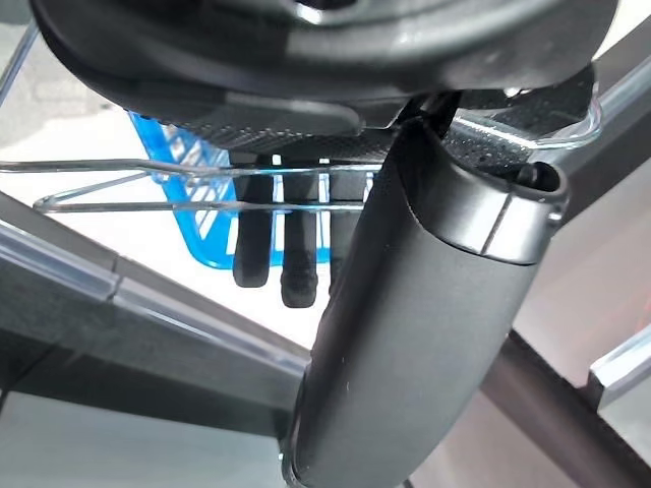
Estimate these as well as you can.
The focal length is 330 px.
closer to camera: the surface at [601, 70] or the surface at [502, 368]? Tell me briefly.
The surface at [601, 70], I think.

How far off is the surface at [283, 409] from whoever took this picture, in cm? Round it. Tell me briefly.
Depth: 103 centimetres.

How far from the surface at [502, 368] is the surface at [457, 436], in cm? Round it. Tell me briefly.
It comes to 27 centimetres.

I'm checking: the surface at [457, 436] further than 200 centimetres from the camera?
No.

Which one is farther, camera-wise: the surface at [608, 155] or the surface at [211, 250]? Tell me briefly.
The surface at [608, 155] is deeper.

